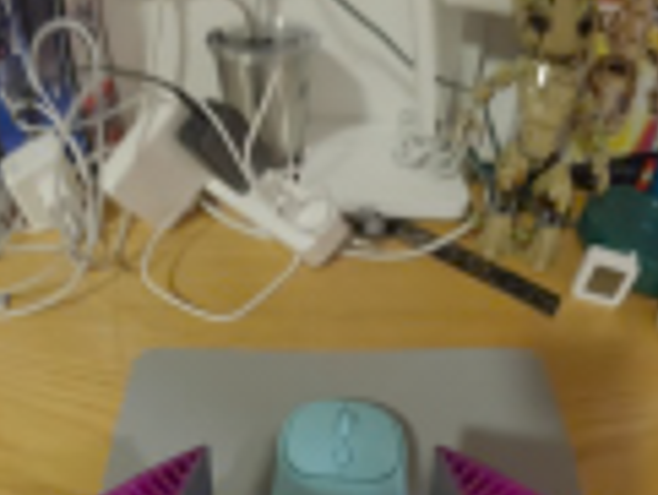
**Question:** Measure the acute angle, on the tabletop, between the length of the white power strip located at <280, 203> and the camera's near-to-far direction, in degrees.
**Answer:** 52 degrees

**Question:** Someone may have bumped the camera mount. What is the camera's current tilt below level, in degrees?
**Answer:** 42 degrees

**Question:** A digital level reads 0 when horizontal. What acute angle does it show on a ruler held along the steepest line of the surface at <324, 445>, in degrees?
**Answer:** 9 degrees

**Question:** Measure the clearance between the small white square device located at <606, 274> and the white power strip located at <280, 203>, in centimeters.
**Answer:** 17.6 centimetres

